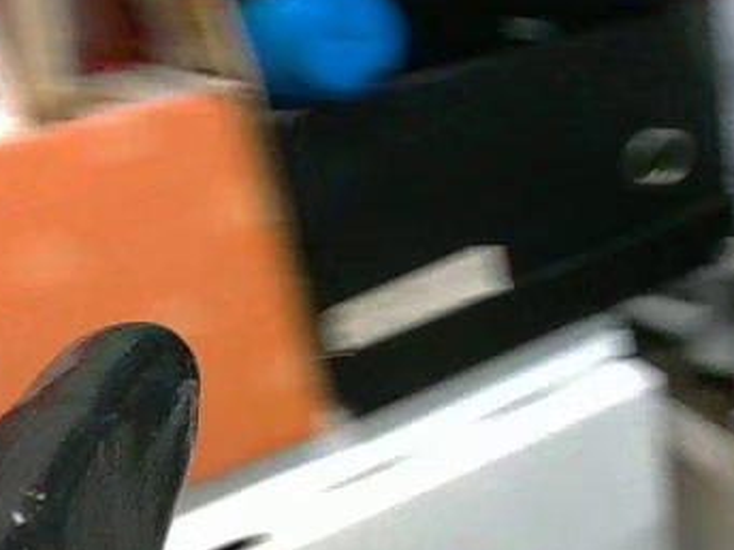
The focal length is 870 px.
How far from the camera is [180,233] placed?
340 mm

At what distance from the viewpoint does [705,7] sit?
39.1 centimetres

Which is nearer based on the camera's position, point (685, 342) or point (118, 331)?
point (118, 331)

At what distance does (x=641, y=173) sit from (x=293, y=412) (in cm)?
19.5

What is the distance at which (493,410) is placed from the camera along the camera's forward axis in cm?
41.1

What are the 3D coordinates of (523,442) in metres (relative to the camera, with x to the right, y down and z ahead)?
(0.075, 0.080, 0.407)

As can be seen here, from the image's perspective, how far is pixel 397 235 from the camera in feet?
1.219

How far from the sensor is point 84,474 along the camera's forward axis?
7.0 cm

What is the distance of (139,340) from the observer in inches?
3.61

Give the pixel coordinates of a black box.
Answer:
(521, 195)

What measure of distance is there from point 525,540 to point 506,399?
0.240 ft

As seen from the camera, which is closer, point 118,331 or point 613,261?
point 118,331

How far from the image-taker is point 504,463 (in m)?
0.407

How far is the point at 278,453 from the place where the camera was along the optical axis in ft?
1.270

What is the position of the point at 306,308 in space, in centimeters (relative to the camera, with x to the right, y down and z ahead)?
(-2.5, 1.4, 36.8)

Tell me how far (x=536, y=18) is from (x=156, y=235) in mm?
182
